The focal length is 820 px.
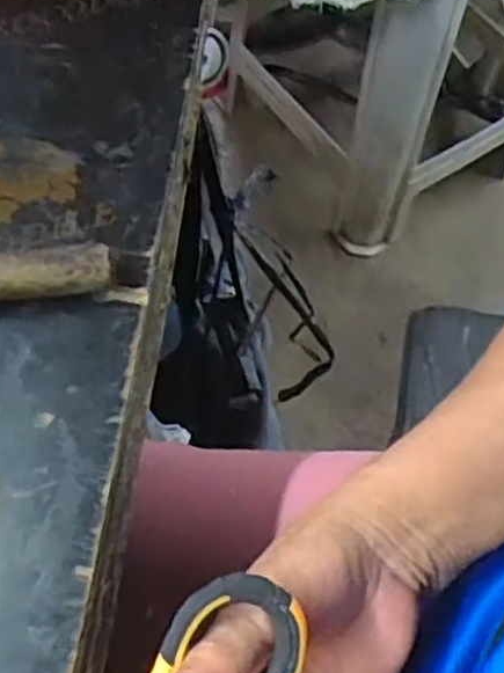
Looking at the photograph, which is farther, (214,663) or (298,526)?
(298,526)

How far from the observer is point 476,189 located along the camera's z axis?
52.71 inches

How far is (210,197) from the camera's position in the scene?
677 millimetres

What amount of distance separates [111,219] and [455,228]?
101.6 cm

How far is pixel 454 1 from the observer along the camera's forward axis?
0.921m

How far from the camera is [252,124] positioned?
1.424 m

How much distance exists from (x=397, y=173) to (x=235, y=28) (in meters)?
0.547

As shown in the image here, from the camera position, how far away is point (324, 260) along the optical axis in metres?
1.261

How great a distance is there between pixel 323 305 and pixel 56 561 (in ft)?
3.030

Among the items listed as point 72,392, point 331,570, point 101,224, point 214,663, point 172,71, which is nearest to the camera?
point 214,663

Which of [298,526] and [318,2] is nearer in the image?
[298,526]

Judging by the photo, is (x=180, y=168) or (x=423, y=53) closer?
(x=180, y=168)

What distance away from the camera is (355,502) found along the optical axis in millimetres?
327

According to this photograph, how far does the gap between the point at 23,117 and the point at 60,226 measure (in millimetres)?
79

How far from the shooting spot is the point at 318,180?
1394 mm

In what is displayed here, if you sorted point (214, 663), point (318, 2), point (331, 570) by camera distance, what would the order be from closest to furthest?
point (214, 663)
point (331, 570)
point (318, 2)

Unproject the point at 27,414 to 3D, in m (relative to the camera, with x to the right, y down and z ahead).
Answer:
(-0.099, 0.034, 0.359)

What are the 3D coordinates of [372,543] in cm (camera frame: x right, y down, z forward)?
(4.6, 8.0, 31.9)

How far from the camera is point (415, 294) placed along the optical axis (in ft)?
4.181

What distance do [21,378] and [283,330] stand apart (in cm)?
63.6

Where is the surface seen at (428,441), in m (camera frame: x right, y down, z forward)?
(0.073, 0.044, 0.344)

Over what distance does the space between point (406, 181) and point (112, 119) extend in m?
0.783

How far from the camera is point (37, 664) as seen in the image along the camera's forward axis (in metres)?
0.312
